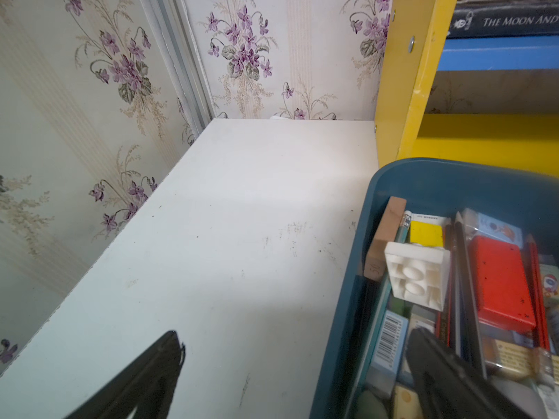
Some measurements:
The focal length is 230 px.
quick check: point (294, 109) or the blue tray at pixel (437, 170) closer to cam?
the blue tray at pixel (437, 170)

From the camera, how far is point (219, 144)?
approximately 39.1 cm

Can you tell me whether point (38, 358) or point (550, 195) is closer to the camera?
point (550, 195)

